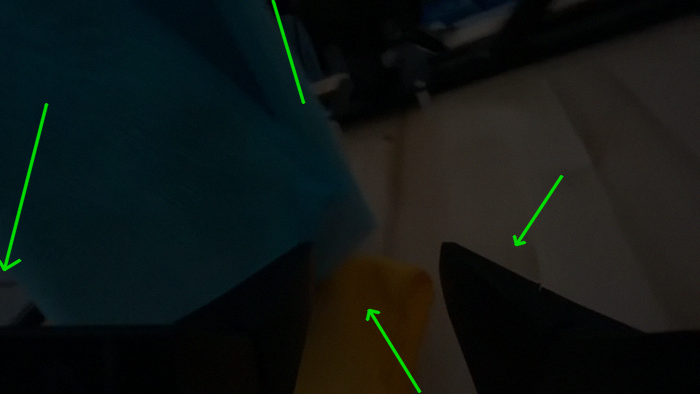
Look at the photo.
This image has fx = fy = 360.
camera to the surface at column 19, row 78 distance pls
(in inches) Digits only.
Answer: 4.0
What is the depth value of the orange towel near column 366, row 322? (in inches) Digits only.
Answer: 7.3
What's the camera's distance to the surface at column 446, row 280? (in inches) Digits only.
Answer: 4.0
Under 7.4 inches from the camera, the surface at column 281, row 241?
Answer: Yes.
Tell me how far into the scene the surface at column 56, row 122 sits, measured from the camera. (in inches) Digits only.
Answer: 4.2
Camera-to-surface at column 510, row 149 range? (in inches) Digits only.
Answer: 10.4
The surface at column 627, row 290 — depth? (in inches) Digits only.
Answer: 6.2
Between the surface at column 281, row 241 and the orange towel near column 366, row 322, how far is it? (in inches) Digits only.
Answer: 3.0
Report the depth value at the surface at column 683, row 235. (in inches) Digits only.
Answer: 6.5
